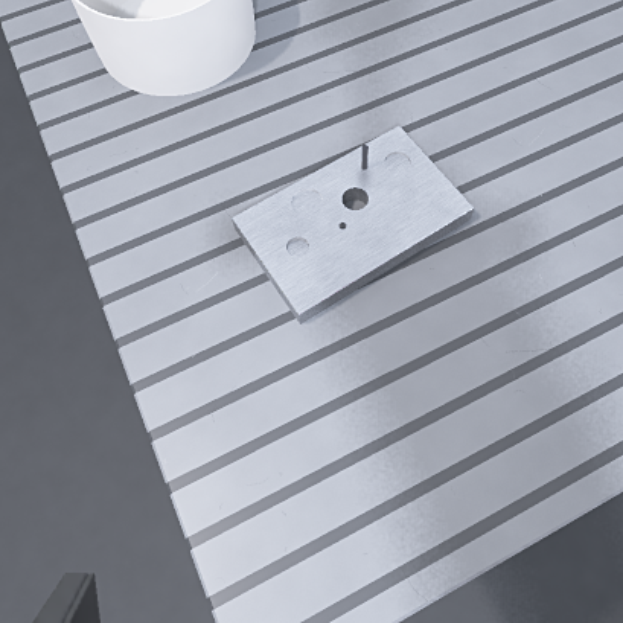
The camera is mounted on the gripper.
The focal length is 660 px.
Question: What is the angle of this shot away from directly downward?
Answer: About 24°

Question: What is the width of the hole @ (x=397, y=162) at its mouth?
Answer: About 0.021 meters

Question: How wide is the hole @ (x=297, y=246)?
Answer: About 0.017 meters

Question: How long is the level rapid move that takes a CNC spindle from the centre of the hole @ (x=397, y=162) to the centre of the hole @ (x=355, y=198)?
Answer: About 0.049 meters

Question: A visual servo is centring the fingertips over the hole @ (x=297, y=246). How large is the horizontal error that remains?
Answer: About 0.242 meters

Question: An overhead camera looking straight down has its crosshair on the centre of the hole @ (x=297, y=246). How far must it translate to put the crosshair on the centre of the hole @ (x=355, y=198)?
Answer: About 0.061 meters

